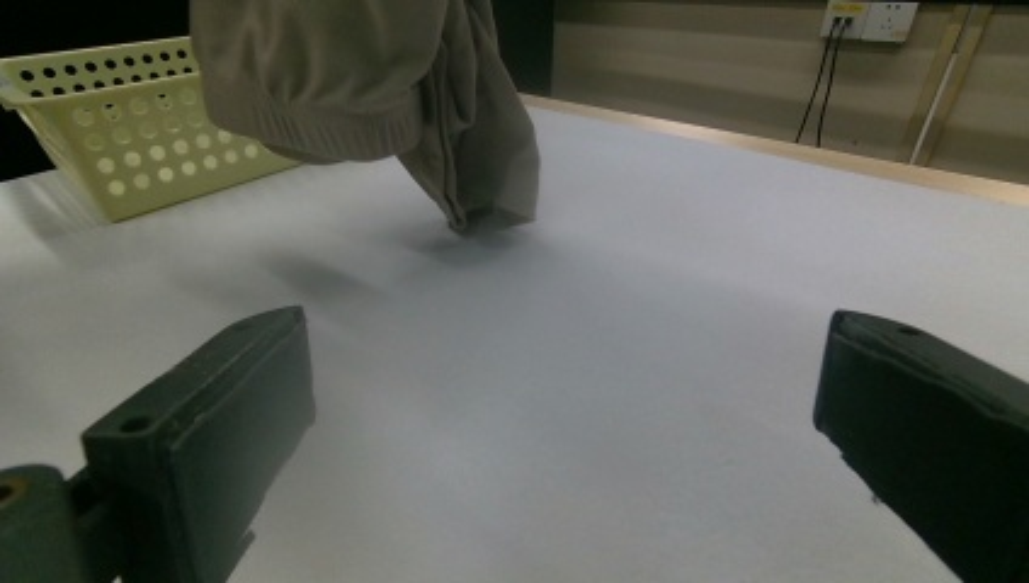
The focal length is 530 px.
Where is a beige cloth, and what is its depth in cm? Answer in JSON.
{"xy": [348, 78], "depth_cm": 21.3}
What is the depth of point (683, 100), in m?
1.521
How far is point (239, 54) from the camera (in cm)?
22.6
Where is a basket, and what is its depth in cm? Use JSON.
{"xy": [107, 100], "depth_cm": 32.0}
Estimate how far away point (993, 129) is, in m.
1.153
